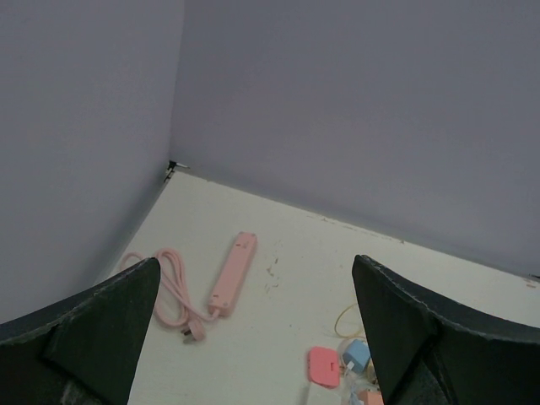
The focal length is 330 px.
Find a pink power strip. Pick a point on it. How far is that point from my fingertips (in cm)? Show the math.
Where the fingertips would meet: at (257, 259), depth ~ 14.8 cm
Pink power strip: at (233, 272), depth ~ 65.3 cm
Forward = object depth - fingertip depth = 65.3 - 14.8 = 50.5 cm
Right of the fingertips ~ -7.6 cm
Down from the fingertips ~ 10.8 cm
Distance = sqrt(forward**2 + right**2 + down**2) = sqrt(50.5**2 + (-7.6)**2 + 10.8**2) = 52.2 cm
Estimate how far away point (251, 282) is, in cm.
68.7
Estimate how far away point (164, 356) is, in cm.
53.5
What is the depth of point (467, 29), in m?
0.617
